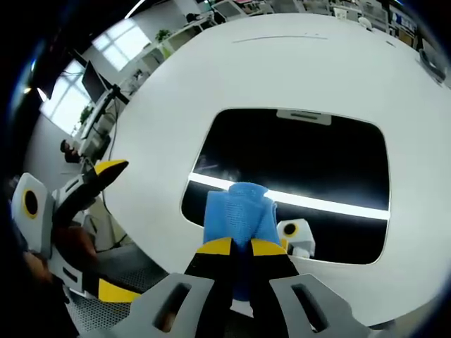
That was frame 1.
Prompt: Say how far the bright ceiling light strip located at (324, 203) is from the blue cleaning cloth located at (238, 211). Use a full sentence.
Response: Measured in 3D, the distance from the bright ceiling light strip located at (324, 203) to the blue cleaning cloth located at (238, 211) is 81 mm.

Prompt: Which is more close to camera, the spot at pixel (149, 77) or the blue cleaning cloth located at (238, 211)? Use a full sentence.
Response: Of the spot at pixel (149, 77) and the blue cleaning cloth located at (238, 211), the one in front from the camera's view is the blue cleaning cloth located at (238, 211).

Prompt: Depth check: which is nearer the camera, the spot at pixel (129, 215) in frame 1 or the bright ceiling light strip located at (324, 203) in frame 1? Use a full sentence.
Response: The spot at pixel (129, 215) in frame 1 and the bright ceiling light strip located at (324, 203) in frame 1 differ in depth, and the closer of them is the bright ceiling light strip located at (324, 203) in frame 1.

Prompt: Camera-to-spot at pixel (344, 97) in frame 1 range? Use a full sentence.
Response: Relative to the camera, the spot at pixel (344, 97) in frame 1 sits at a depth of 152 mm.

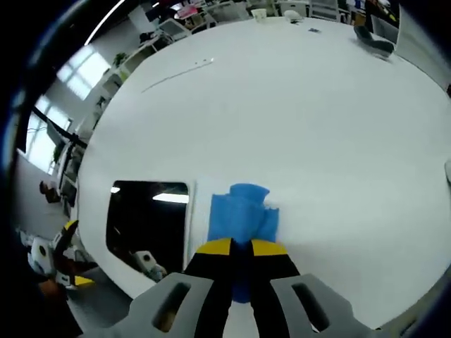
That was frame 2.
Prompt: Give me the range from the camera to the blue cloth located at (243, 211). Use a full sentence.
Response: The camera sees the blue cloth located at (243, 211) at a depth of 110 mm.

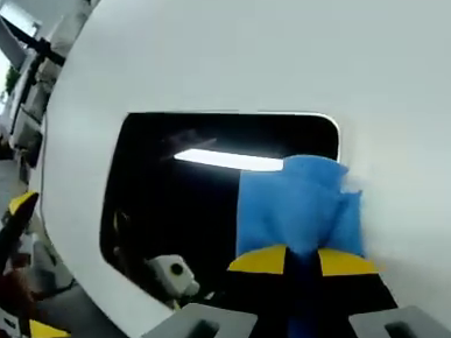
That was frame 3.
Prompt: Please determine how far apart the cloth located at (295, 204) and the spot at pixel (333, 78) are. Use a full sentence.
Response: Between the cloth located at (295, 204) and the spot at pixel (333, 78), the distance is 93 mm.

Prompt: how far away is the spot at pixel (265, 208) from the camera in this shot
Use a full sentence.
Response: The range from the camera to the spot at pixel (265, 208) is 120 mm.

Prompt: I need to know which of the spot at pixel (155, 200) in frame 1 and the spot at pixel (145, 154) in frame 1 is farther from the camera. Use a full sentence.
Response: Seen from the camera, of the spot at pixel (155, 200) in frame 1 and the spot at pixel (145, 154) in frame 1 the further one is the spot at pixel (145, 154) in frame 1.

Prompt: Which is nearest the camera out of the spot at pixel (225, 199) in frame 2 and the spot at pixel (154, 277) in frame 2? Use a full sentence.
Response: From the camera's viewpoint, the closer of the spot at pixel (225, 199) in frame 2 and the spot at pixel (154, 277) in frame 2 is the spot at pixel (225, 199) in frame 2.

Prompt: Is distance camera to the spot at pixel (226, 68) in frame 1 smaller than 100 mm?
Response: No.

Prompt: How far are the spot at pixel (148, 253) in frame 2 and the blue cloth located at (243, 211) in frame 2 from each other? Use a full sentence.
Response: In the real scene, the spot at pixel (148, 253) in frame 2 and the blue cloth located at (243, 211) in frame 2 are separated by 179 mm, point to point.

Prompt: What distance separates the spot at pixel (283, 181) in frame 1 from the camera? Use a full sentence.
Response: The picture puts the spot at pixel (283, 181) in frame 1 at a depth of 141 mm.

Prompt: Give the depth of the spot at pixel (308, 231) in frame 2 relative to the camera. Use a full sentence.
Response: The distance between the camera and the spot at pixel (308, 231) in frame 2 comes out to 138 mm.

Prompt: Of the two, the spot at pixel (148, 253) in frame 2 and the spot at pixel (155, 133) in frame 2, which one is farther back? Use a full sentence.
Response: Of the spot at pixel (148, 253) in frame 2 and the spot at pixel (155, 133) in frame 2, the one farther from the camera is the spot at pixel (155, 133) in frame 2.

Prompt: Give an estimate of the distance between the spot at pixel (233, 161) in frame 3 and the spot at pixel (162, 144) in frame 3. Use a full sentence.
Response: A straight line from the spot at pixel (233, 161) in frame 3 to the spot at pixel (162, 144) in frame 3 would be 77 mm long.

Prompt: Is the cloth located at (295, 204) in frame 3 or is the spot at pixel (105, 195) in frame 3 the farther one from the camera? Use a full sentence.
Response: Of the cloth located at (295, 204) in frame 3 and the spot at pixel (105, 195) in frame 3, the one sitting further away is the spot at pixel (105, 195) in frame 3.

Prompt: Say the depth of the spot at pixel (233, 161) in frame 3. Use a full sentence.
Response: Looking through the camera, the spot at pixel (233, 161) in frame 3 is about 166 mm away.

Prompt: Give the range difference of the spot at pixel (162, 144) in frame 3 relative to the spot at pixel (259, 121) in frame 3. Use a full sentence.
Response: Relative to the spot at pixel (259, 121) in frame 3, the spot at pixel (162, 144) in frame 3 is further back by 49 mm.

